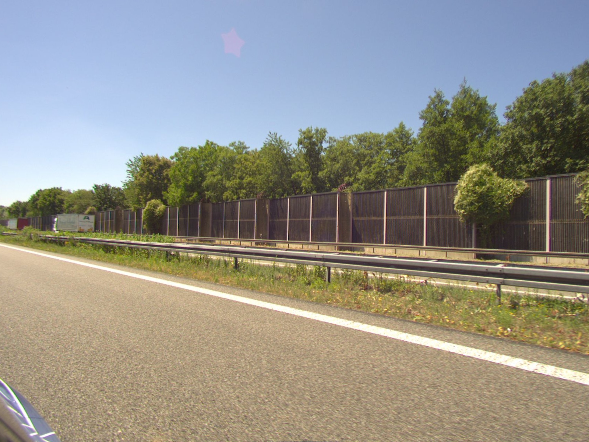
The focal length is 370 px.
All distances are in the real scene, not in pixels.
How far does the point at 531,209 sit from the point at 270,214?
87.7 feet

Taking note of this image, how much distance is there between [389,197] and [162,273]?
23.2 meters

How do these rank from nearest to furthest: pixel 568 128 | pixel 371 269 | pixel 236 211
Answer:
pixel 371 269
pixel 568 128
pixel 236 211

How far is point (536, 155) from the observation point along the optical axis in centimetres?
2438

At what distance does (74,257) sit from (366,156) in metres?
27.0

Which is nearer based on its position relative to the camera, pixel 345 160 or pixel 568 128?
pixel 568 128

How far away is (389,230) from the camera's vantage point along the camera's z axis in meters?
31.1

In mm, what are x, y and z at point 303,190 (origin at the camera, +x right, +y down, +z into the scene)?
(1181, -3989, 49162)

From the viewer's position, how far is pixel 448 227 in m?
26.7

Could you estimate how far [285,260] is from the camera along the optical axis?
9.86 meters

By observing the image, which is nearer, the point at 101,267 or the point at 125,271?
the point at 125,271

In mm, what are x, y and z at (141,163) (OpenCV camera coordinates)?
(-27425, -10103, 67333)

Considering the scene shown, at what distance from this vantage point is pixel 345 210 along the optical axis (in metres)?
34.9

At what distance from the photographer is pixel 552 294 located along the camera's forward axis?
21.7 feet

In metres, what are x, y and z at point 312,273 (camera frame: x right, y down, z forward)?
(0.56, 1.59, 11.44)

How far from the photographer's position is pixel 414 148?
1207 inches

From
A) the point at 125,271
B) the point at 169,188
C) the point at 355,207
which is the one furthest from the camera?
the point at 169,188

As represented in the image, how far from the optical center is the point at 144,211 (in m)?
62.3

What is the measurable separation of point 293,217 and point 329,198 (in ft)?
19.2

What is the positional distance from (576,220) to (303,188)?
3201cm

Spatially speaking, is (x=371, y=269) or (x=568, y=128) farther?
(x=568, y=128)

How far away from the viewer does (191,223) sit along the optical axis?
53199 millimetres

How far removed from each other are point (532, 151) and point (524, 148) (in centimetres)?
291
